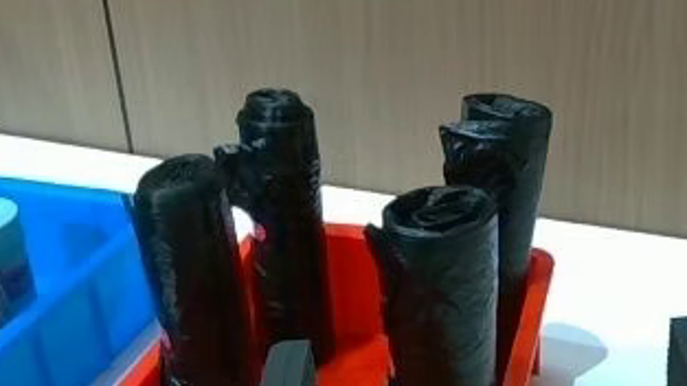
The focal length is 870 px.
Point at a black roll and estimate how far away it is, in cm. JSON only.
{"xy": [181, 213], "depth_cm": 35.7}
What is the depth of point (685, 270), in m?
0.596
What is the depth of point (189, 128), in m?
0.743
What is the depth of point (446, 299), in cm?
33.6
